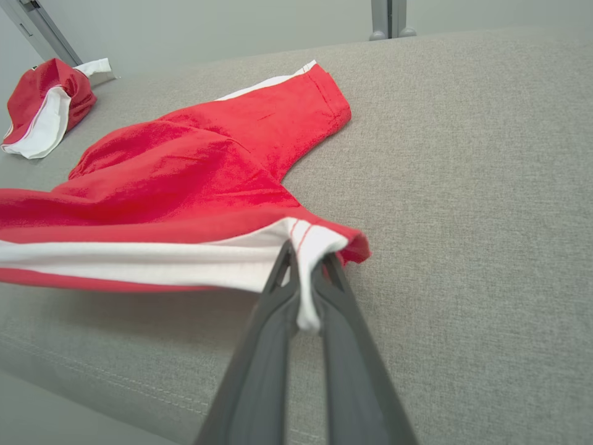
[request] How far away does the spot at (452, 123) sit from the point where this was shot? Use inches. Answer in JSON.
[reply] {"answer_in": 10.6}
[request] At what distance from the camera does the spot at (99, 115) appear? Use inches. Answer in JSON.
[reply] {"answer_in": 18.2}
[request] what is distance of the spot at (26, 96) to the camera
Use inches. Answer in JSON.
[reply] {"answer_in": 19.6}
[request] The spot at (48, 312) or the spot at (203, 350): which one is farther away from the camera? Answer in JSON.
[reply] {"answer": "spot at (48, 312)"}
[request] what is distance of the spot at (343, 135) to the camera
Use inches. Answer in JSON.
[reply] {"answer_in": 11.5}
